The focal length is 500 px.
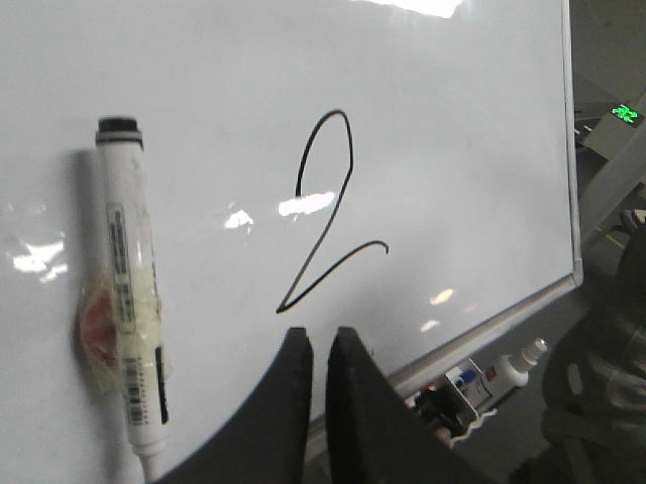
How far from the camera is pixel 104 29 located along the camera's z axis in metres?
0.19

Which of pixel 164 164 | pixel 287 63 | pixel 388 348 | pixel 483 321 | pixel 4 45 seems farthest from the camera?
pixel 483 321

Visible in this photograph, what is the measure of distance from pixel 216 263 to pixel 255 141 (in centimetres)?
6.3

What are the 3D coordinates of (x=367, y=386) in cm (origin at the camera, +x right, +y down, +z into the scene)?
(0.8, 2.8, 8.6)

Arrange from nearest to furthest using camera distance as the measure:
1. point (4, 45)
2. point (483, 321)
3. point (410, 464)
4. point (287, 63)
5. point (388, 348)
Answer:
point (410, 464) < point (4, 45) < point (287, 63) < point (388, 348) < point (483, 321)

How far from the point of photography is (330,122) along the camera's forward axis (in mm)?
284

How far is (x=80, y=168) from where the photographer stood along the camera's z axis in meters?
0.18

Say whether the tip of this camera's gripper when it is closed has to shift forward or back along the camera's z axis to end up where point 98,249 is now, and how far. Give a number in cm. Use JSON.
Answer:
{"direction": "forward", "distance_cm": 7.2}

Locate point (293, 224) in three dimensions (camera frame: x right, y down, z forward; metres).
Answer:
(-0.016, 0.001, 0.264)

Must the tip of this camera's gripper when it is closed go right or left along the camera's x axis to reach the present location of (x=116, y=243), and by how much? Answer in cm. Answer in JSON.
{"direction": "left", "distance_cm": 7.1}

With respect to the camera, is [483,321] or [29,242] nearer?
[29,242]

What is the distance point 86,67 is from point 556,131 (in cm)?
50.7

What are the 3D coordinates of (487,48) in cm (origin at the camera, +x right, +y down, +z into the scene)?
(13.8, -14.6, 42.3)

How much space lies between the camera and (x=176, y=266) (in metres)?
0.21

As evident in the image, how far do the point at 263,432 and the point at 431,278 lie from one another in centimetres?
30.8

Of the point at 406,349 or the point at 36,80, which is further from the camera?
the point at 406,349

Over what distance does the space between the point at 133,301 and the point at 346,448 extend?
0.12 metres

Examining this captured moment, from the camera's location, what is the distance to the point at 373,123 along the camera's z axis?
31.4 cm

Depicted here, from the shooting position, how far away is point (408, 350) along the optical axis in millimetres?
344

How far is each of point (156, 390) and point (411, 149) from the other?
232 mm

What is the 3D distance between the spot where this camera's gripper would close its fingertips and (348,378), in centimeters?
2.8

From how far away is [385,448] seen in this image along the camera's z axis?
0.07 metres

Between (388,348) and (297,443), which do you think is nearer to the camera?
(297,443)

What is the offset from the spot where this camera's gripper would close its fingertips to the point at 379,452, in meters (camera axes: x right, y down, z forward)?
(0.008, -0.002, -0.049)

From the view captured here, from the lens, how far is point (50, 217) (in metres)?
0.18

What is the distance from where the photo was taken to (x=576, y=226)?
0.60 metres

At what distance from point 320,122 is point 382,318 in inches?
5.22
